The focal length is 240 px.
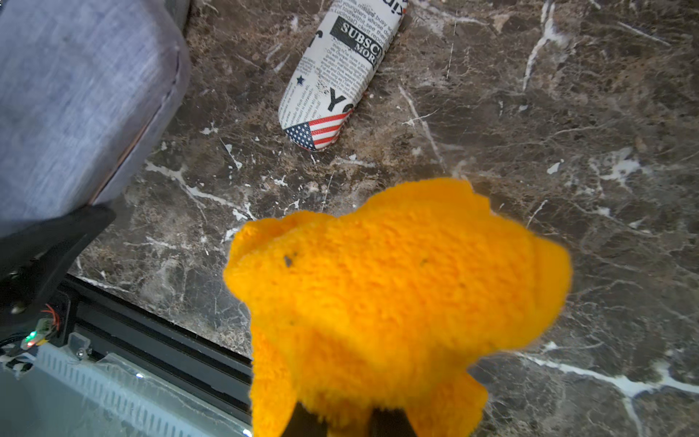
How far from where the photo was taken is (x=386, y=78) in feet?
0.781

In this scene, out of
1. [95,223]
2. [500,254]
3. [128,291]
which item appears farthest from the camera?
[128,291]

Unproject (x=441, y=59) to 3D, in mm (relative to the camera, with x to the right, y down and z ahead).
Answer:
(86, -137, 227)

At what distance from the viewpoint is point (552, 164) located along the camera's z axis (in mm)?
207

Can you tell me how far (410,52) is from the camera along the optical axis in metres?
0.233

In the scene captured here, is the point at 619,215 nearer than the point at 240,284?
No

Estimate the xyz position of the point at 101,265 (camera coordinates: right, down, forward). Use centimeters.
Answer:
(-32.8, 6.0, 32.4)

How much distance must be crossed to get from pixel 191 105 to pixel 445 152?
0.291 metres

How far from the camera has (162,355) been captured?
0.979 feet

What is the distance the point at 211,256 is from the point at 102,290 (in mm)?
182

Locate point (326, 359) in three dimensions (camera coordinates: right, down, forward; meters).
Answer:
(-0.006, 0.034, 0.062)

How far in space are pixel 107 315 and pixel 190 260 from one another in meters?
0.149

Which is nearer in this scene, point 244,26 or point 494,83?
point 494,83

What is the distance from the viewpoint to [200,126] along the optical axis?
287 mm

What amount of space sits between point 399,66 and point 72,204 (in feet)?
0.840

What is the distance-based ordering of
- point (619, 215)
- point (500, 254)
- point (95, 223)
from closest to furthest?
1. point (500, 254)
2. point (95, 223)
3. point (619, 215)

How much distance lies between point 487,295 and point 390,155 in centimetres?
19.0

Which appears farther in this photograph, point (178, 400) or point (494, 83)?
point (178, 400)

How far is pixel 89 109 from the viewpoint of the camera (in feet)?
0.347

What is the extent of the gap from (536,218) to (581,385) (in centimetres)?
13.3

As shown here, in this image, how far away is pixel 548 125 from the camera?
0.681 feet

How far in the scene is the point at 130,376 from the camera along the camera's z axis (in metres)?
0.305

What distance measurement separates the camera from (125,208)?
0.314m
